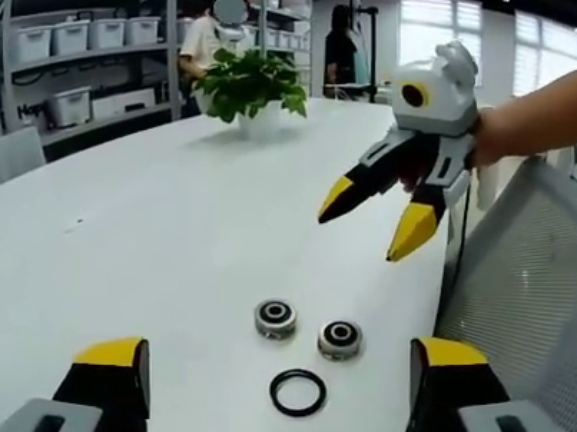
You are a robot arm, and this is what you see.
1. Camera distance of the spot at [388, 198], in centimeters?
54.8 centimeters.
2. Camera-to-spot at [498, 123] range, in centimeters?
24.8 centimeters.
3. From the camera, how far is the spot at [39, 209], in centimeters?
51.9 centimeters.
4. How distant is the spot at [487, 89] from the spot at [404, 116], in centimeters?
539.1 centimeters.
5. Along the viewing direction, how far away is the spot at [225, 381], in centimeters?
23.2 centimeters.
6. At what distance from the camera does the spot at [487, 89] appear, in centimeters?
402.9 centimeters.
